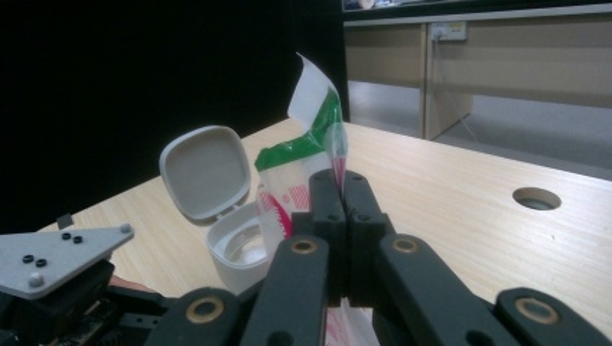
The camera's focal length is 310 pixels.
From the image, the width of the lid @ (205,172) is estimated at 73 mm.
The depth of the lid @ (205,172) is 275 mm.
